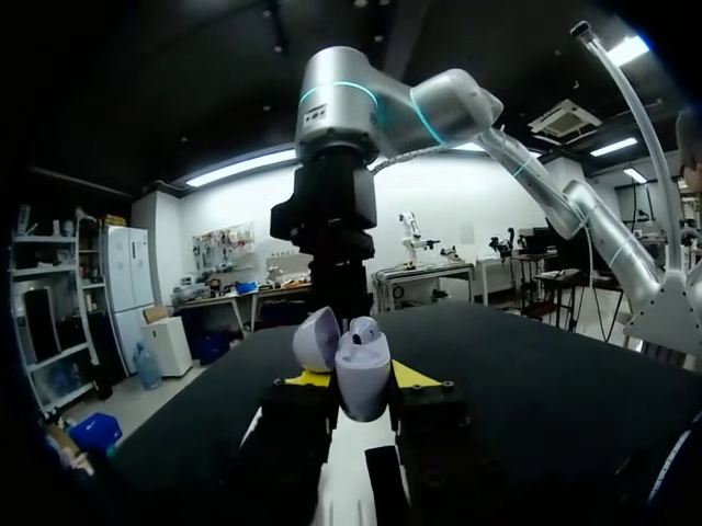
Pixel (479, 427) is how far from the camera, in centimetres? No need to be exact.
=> Roughly 17 cm.
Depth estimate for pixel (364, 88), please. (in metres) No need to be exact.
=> Roughly 0.20 m.
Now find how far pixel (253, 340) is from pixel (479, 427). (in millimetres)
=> Roughly 582 mm.
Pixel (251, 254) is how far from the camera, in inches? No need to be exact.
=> Roughly 118 in.
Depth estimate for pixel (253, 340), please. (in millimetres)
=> Roughly 568 mm.
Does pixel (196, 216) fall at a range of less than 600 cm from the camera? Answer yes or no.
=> Yes.
